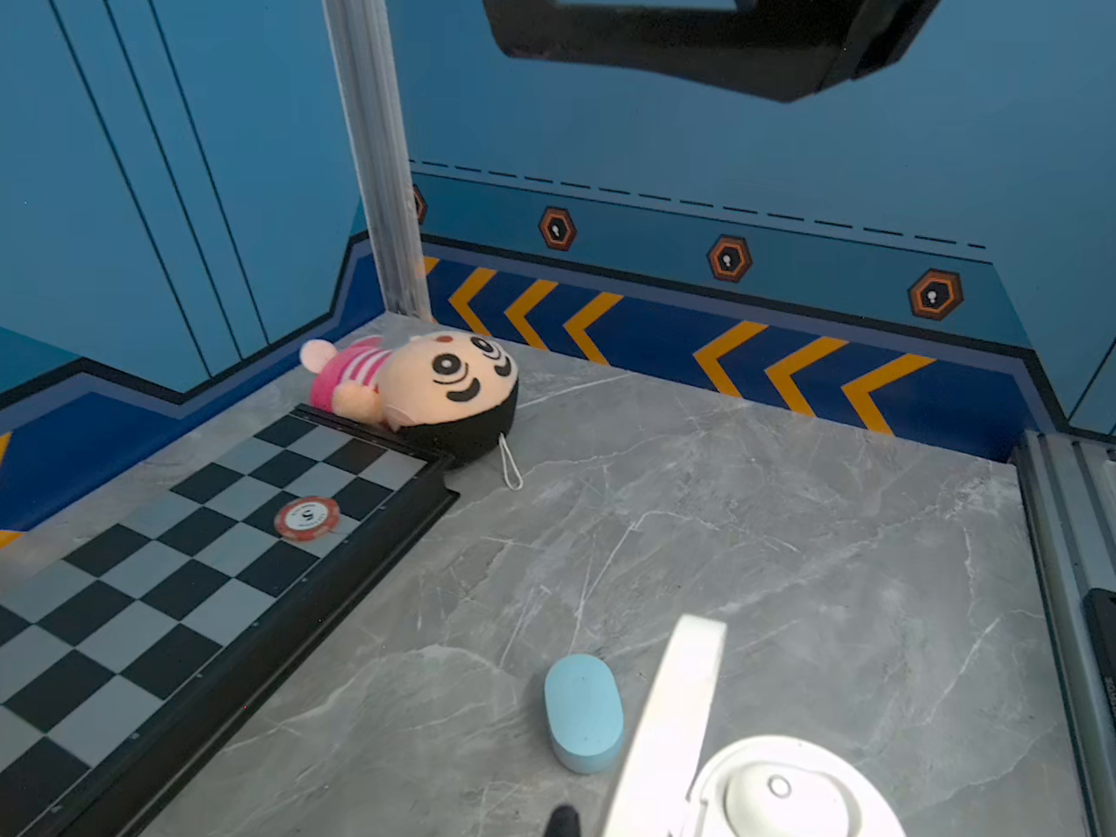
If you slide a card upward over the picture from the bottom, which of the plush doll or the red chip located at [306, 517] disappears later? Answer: The plush doll
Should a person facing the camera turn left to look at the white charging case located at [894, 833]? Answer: Yes
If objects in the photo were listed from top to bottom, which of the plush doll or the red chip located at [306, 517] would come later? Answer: The red chip
